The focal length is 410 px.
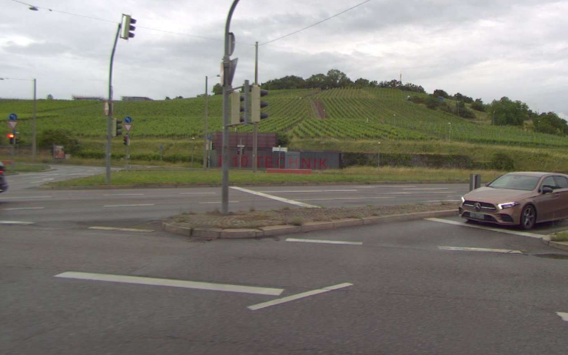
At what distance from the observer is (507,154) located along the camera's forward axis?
59.9 m

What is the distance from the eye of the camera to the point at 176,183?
835 inches

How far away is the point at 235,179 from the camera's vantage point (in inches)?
889

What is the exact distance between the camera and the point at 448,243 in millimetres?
7736

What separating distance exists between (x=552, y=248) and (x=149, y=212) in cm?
969

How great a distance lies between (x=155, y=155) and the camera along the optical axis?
6545 centimetres

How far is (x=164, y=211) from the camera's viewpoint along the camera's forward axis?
38.8 feet

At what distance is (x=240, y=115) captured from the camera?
35.2 feet

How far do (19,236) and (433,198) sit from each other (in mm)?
13764

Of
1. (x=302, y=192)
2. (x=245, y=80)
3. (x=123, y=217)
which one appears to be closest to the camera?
(x=245, y=80)

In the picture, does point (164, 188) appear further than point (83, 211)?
Yes

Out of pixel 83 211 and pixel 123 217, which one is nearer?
pixel 123 217

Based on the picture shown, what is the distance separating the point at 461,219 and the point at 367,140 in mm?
57259

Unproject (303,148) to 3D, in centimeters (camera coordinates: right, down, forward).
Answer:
(295, -419, 6009)

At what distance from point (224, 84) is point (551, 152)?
71244 mm

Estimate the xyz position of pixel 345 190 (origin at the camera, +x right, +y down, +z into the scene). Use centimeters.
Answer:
(291, 58, 1897)

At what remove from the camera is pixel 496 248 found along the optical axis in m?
7.35

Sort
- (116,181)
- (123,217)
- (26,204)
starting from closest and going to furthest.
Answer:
1. (123,217)
2. (26,204)
3. (116,181)

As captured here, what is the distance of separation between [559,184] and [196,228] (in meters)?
10.00

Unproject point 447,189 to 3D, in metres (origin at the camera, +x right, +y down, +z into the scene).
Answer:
(8.50, 0.59, 20.52)

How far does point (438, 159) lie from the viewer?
62.1m

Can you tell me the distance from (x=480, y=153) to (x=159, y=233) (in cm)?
6447

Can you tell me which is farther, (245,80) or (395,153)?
(395,153)
